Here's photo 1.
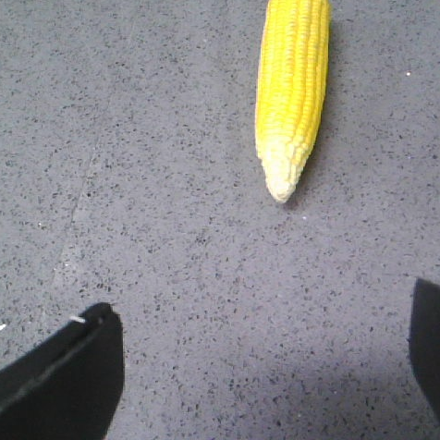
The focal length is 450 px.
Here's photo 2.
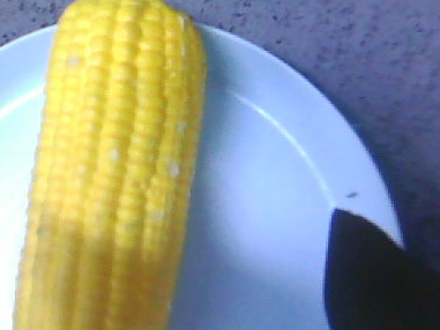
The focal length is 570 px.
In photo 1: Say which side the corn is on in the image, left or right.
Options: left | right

right

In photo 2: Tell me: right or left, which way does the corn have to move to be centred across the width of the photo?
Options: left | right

right

